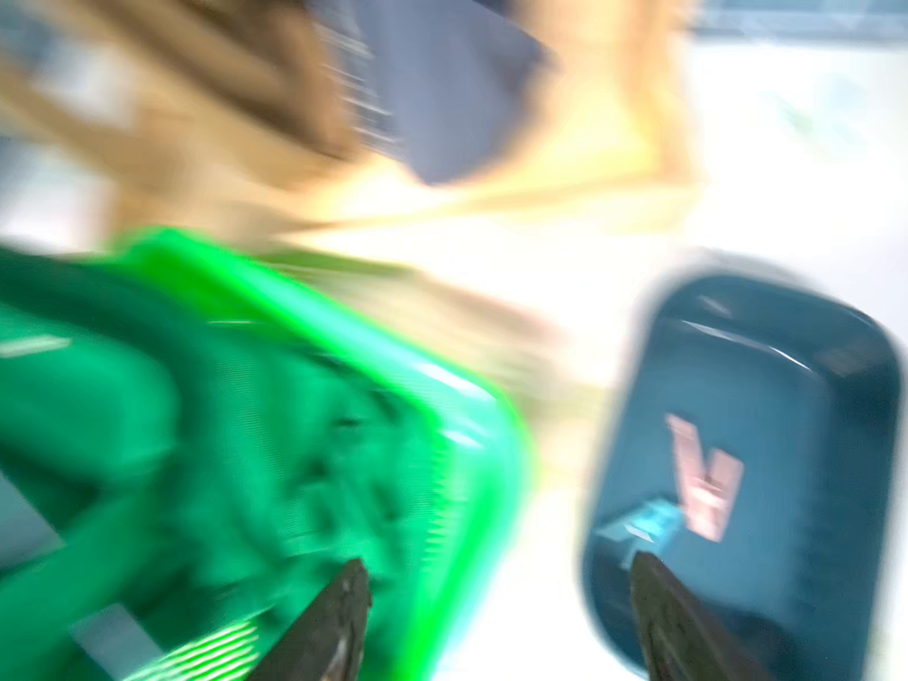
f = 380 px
- If the image were cropped to keep only x >= width / 2, would the teal clothespin near (644, 522) be cut out?
= no
- To slide the teal clothespin near (644, 522) toward the centre of the photo, which side of it should you push on, left or right?
= right
